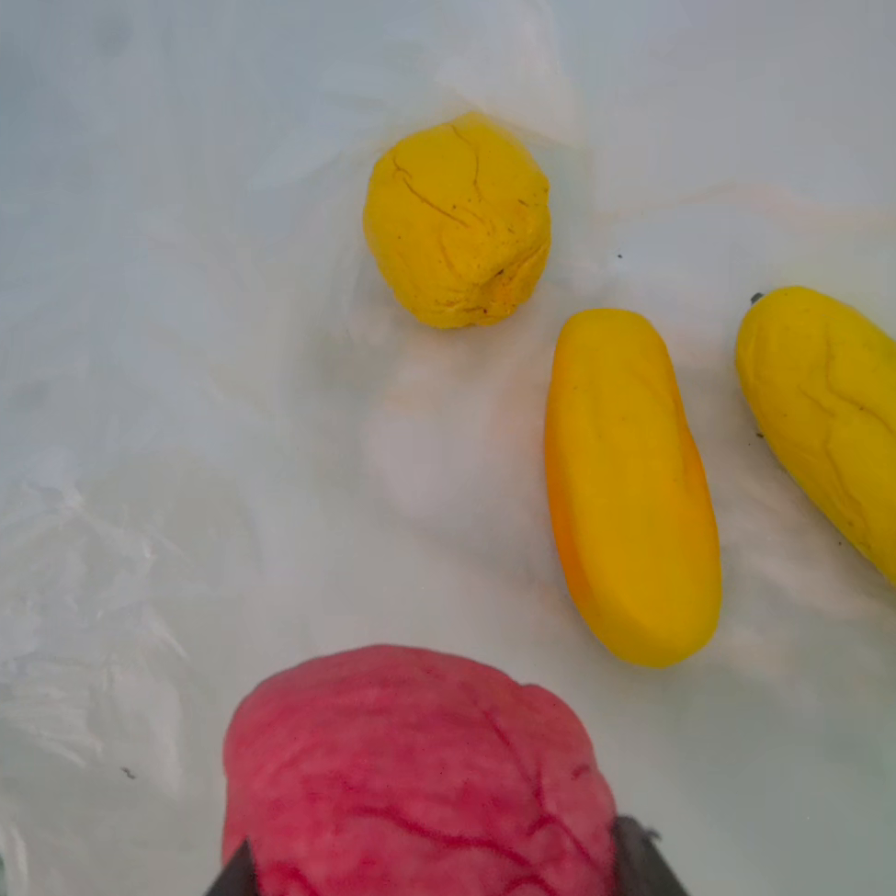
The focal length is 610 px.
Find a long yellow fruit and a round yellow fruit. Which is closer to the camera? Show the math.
Long yellow fruit: at (631, 510), depth ~ 19.4 cm
Round yellow fruit: at (459, 188), depth ~ 22.3 cm
Comparison: 19.4 < 22.3
Answer: long yellow fruit
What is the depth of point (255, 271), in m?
0.293
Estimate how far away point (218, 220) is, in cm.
30.6
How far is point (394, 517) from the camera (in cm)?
24.5
